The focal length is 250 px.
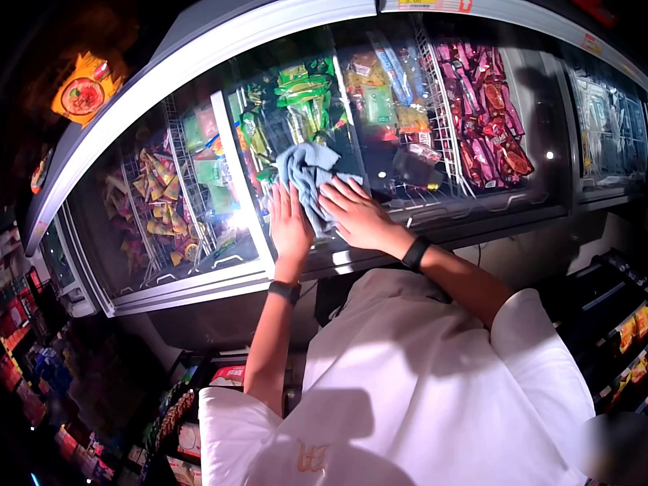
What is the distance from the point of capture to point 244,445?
198 millimetres

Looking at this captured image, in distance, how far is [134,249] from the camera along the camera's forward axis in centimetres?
90.0

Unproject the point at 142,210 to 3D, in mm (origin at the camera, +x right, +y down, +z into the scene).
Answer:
(-737, -145, 808)

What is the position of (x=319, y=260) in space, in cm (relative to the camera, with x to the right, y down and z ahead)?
(-1.1, 3.9, 56.7)

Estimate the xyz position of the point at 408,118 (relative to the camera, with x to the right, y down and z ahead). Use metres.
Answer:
(0.252, -0.389, 0.669)

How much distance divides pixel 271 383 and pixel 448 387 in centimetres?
28.7

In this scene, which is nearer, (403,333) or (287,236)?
(403,333)

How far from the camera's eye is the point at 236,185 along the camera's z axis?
528mm

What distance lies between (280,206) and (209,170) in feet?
1.157

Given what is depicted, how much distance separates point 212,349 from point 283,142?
196.7cm

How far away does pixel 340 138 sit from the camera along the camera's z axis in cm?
64.2

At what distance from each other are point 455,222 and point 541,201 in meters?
0.311

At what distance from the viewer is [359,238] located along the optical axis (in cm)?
47.3

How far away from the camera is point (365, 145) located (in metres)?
0.697

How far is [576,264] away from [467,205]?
6.258ft

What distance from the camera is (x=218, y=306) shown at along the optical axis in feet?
6.806

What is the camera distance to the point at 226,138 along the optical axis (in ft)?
1.605

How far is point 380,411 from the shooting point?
0.211m

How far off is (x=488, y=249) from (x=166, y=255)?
168.3 centimetres
